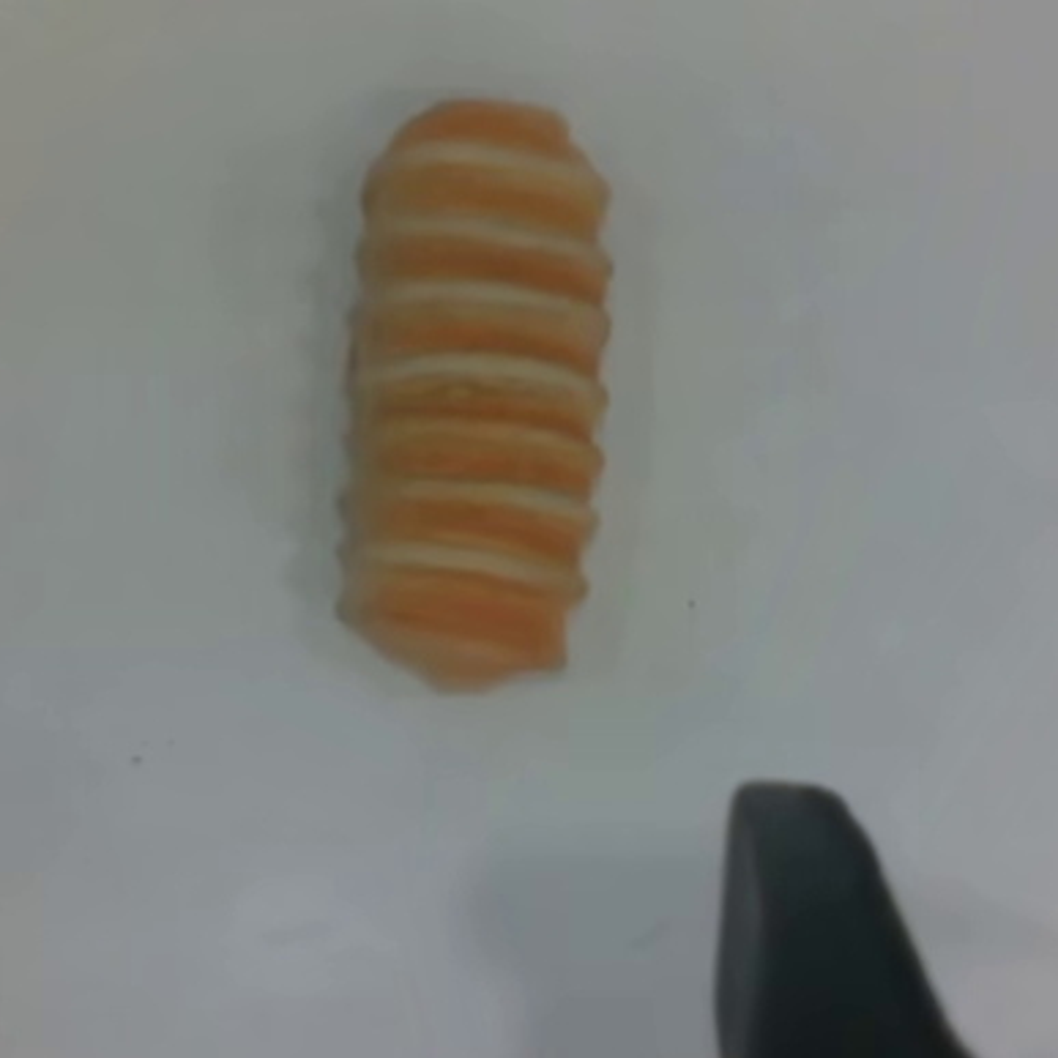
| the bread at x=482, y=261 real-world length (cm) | 15 |
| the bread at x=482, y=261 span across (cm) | 6 |
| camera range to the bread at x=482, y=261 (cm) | 40 |
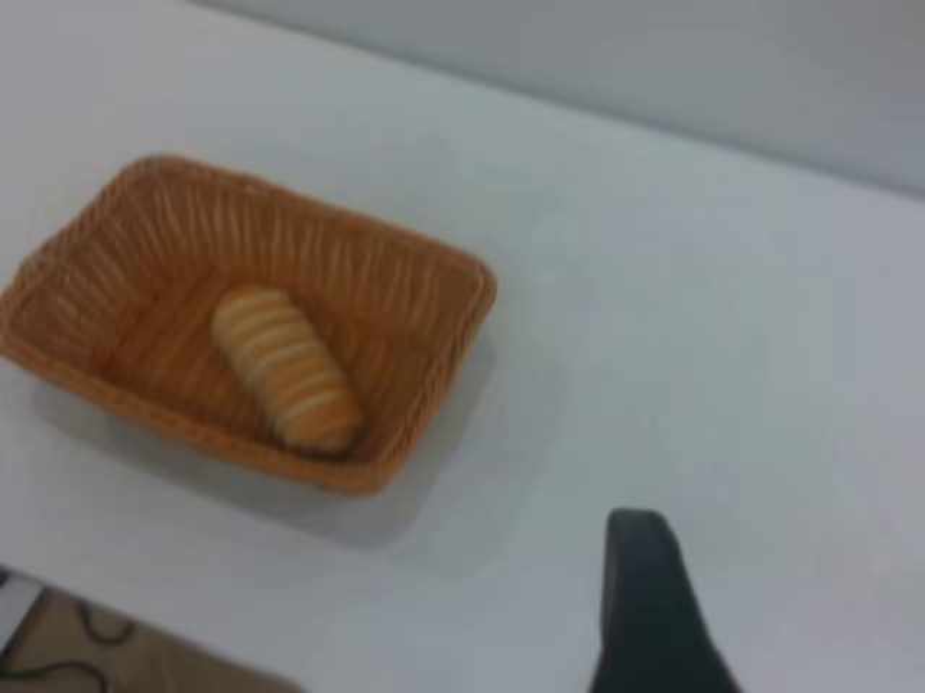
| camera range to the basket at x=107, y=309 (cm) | 65 |
